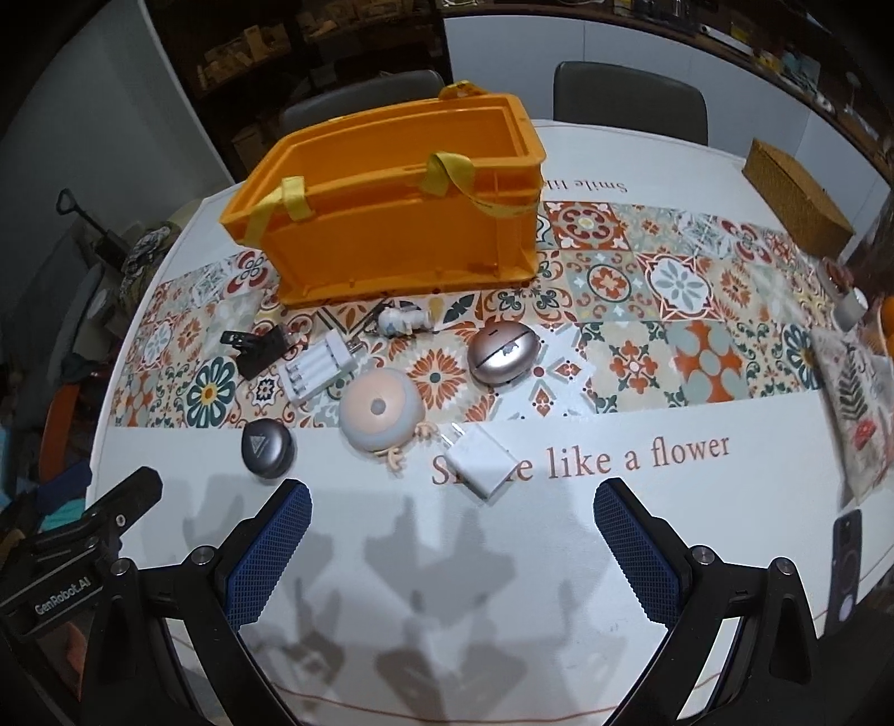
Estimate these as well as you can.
Operator: Tell me if the white charger at x=476, y=454 would slide into a 2 cm opening without touching the sides. True or false?
Robot: False.
